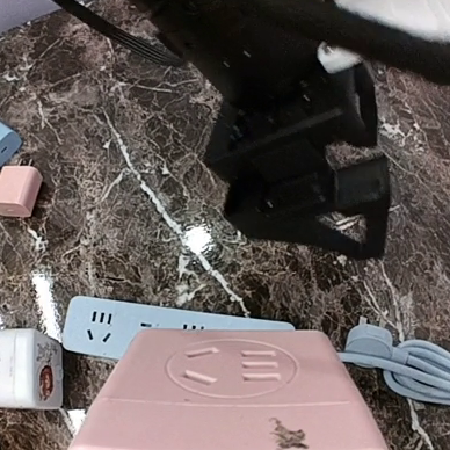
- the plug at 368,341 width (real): 23 mm
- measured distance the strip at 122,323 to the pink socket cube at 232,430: 234 mm
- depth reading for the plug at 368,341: 277 mm
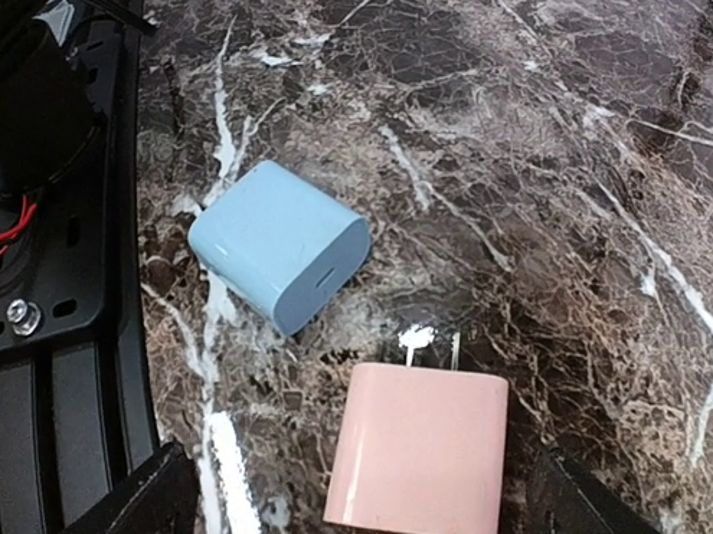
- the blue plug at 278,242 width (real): 48 mm
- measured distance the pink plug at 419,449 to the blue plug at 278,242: 70 mm
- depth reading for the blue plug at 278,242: 143 mm
